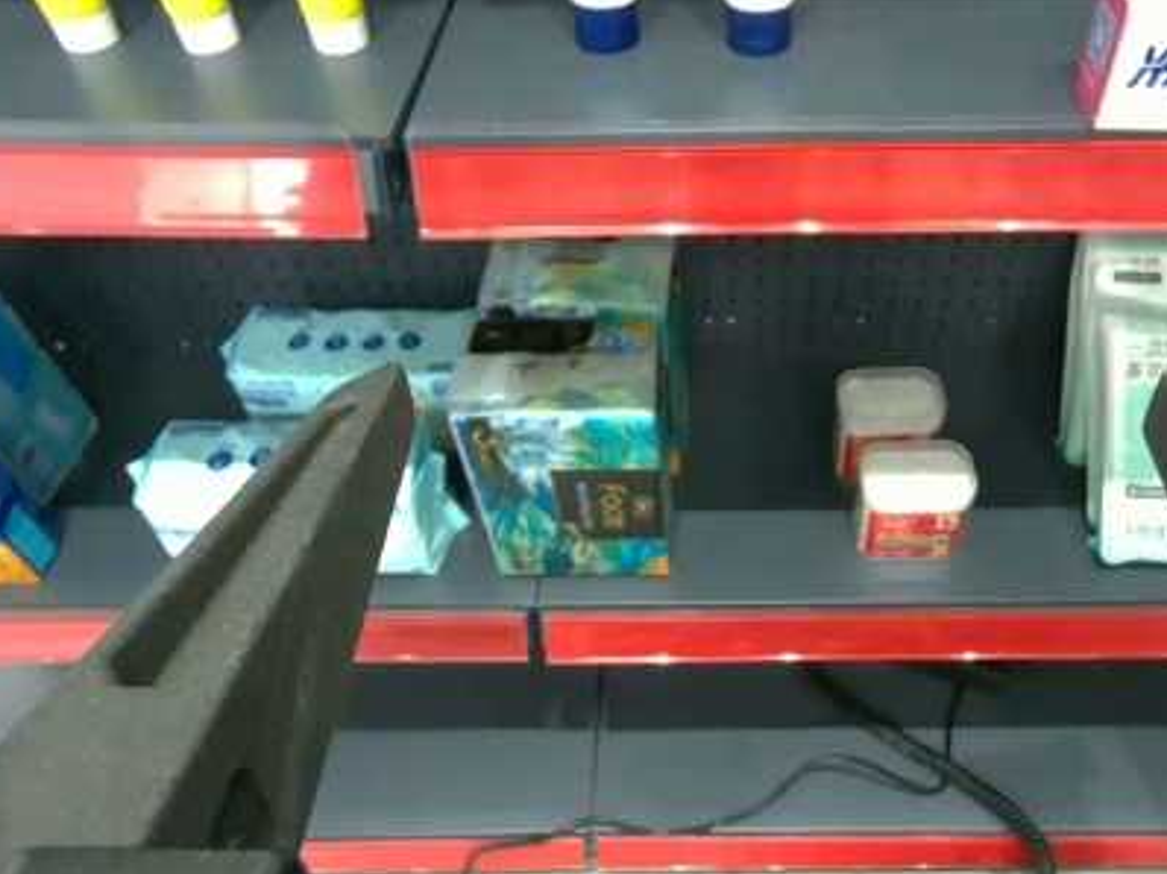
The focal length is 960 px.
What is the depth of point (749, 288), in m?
0.807
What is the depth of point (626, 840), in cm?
94.8
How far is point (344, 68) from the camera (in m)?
0.461
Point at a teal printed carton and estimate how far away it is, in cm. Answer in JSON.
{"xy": [549, 412], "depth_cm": 59.4}
